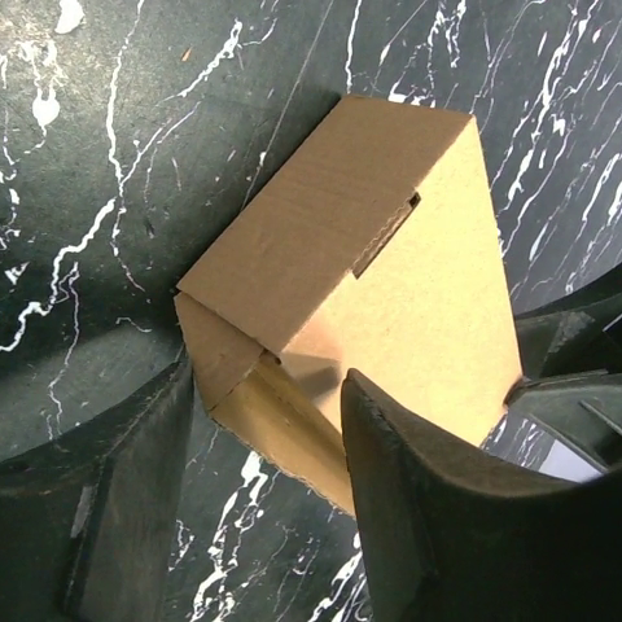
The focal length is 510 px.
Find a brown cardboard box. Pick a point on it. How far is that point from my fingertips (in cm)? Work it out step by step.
Where the fingertips would meet: at (264, 379), depth ≈ 14.9 cm
Brown cardboard box: at (362, 262), depth ≈ 13.7 cm
Ahead = object depth - fingertip depth = 13.7 - 14.9 = -1.2 cm
Right of the fingertips ≈ 2.6 cm
Down from the fingertips ≈ -3.3 cm
Distance = √(ahead² + right² + down²) = √((-1.2)² + 2.6² + (-3.3)²) = 4.4 cm
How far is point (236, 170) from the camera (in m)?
0.162
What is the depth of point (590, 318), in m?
0.295
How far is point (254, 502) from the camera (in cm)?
24.7
